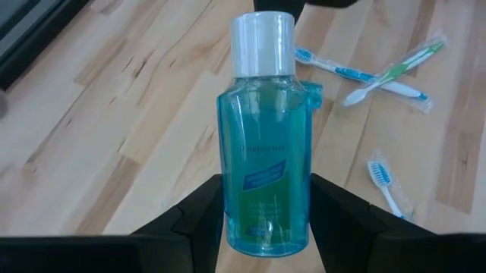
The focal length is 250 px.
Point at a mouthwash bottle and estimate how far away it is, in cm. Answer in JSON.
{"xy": [263, 105], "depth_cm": 8.4}
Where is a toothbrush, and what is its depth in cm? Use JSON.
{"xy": [378, 171], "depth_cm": 26.6}
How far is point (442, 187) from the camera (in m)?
0.28
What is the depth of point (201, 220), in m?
0.07
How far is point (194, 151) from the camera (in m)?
0.29
